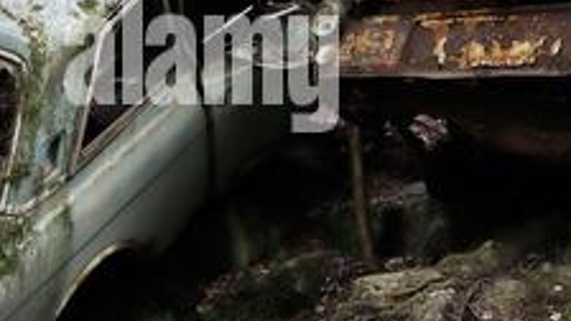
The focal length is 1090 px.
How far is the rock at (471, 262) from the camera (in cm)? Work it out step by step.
Opposite edges: (440, 274), (514, 248)
Physical size ≈ 35.4 cm
Size in pixels = √((514 − 440)² + (274 − 248)²) = 78 px
Depth = focal length × physical size / size in pixels = 1090 × 35.4 / 78 = 494.7 cm
